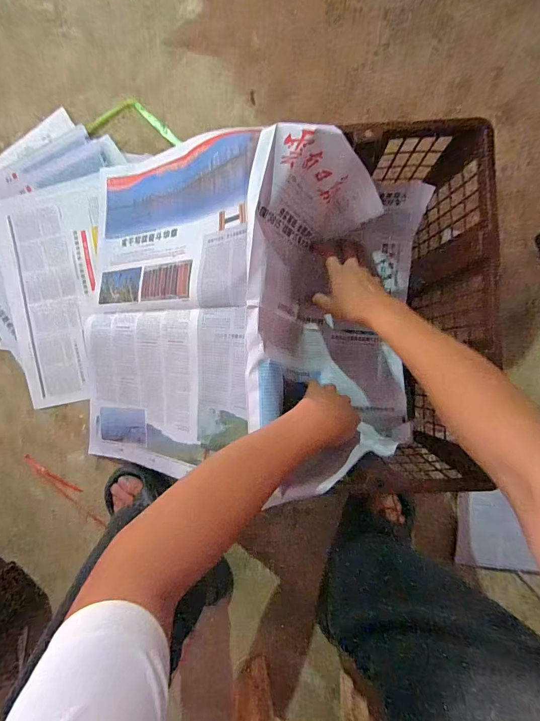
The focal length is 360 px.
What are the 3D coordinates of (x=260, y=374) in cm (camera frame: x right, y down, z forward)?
(-1.4, 1.9, 45.6)

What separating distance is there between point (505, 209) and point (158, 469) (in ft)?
2.490

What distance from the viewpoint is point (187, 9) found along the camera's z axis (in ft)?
2.157

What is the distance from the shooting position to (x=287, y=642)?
66.8cm

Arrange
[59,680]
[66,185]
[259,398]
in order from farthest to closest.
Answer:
[66,185]
[259,398]
[59,680]

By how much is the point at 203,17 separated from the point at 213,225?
45.0 centimetres

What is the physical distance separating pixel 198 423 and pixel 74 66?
700 mm

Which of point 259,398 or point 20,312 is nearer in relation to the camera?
point 259,398

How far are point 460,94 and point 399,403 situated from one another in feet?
1.824

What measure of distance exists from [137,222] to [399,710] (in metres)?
0.854

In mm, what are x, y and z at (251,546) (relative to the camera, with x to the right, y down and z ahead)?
(-39, 355, 686)

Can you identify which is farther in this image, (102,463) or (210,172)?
(102,463)

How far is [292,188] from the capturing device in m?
0.494

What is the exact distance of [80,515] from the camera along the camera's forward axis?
0.653 meters

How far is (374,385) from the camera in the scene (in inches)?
25.28

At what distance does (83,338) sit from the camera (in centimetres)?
65.0

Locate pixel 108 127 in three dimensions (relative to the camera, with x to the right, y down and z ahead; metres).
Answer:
(-0.300, -0.423, 0.648)

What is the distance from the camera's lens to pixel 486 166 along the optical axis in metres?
0.467

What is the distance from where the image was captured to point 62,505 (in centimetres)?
65.4

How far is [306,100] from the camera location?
2.172ft

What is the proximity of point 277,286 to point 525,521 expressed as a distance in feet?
1.205

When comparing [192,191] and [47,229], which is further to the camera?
[47,229]

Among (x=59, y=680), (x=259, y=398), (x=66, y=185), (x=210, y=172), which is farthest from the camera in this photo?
(x=66, y=185)
